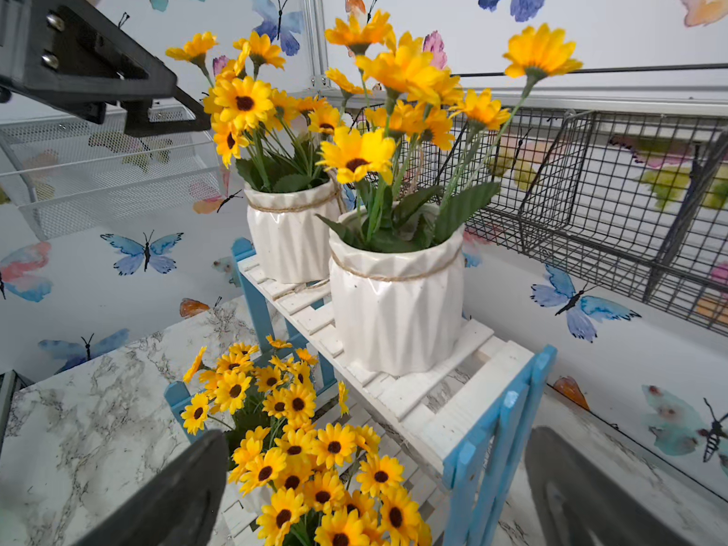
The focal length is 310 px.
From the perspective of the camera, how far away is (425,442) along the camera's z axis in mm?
169

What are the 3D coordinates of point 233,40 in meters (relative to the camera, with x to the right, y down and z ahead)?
(-0.265, -0.440, 0.635)

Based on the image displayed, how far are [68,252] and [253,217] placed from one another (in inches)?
22.49

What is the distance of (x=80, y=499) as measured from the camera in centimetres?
41.9

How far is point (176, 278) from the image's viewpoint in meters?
0.74

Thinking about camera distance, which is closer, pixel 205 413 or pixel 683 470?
pixel 205 413

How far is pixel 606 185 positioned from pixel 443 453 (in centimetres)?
38.2

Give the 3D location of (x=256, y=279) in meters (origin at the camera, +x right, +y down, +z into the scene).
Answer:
(-0.104, 0.006, 0.304)

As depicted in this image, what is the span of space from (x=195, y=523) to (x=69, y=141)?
67.3cm

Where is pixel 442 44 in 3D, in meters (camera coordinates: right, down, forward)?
(0.126, -0.341, 0.496)

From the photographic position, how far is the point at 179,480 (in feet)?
0.25

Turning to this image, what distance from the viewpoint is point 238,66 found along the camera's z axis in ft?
0.70

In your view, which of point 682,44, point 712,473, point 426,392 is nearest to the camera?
point 426,392

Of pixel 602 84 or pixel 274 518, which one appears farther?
pixel 602 84

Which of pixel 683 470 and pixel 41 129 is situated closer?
pixel 683 470

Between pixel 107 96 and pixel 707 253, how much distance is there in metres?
0.55

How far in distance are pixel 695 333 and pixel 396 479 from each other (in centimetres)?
39.3

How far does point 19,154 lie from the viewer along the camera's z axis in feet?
1.59

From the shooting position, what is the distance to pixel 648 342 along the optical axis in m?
0.41

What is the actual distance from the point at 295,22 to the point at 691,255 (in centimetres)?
78.7

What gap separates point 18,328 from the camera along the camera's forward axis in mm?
593

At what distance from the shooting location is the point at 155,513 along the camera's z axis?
0.07 metres

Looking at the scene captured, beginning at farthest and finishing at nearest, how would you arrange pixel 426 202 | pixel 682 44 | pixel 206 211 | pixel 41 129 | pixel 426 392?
pixel 206 211 → pixel 41 129 → pixel 682 44 → pixel 426 202 → pixel 426 392
